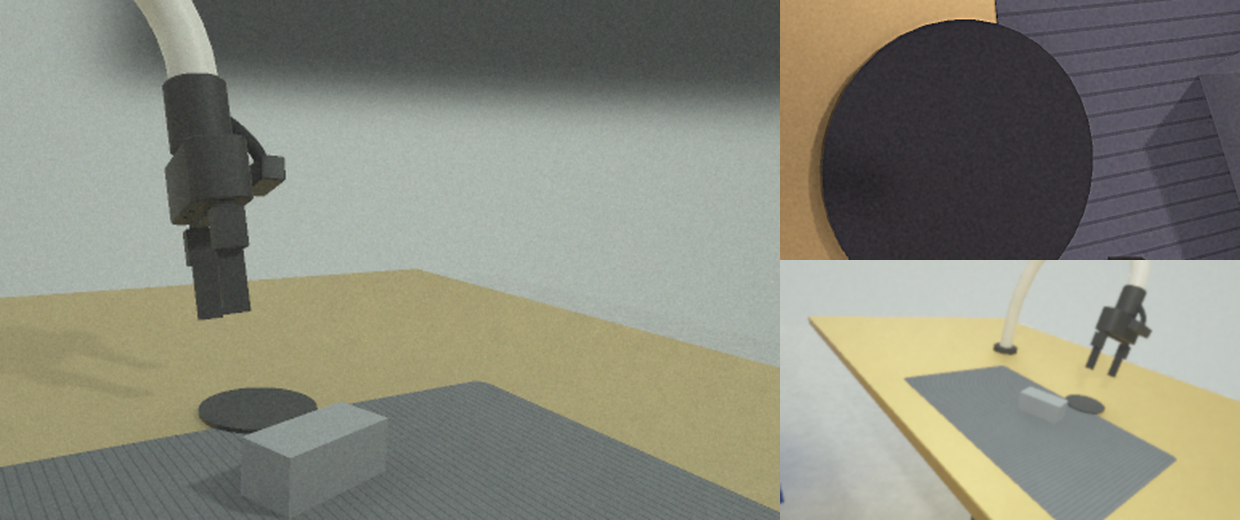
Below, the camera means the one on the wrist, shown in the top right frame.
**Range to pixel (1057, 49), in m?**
Around 0.220 m.

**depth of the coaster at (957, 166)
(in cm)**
Approximately 19.8 cm.

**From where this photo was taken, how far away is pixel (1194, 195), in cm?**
It's roughly 25.5 cm from the lens.

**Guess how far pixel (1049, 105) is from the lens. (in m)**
It's roughly 0.214 m from the lens.

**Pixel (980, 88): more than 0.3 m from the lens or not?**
no

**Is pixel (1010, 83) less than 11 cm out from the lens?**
no

